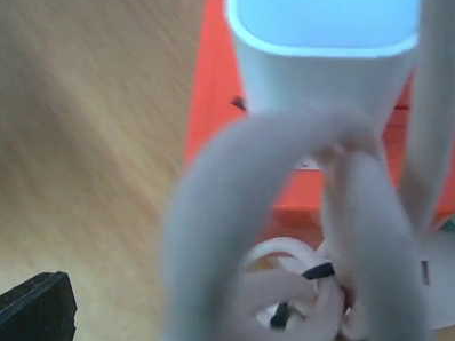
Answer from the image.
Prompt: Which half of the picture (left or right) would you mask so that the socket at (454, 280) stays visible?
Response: Left.

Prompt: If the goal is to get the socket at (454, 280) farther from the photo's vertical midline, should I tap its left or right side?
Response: Left.

